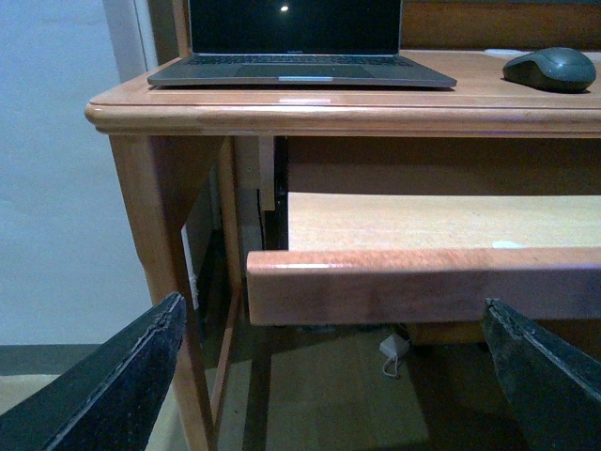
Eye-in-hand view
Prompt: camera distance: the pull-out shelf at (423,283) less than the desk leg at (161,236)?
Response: Yes

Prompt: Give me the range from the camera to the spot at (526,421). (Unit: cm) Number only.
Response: 8.4

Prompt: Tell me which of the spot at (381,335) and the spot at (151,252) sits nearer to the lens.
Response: spot at (151,252)

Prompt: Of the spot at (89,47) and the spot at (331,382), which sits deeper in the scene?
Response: spot at (331,382)

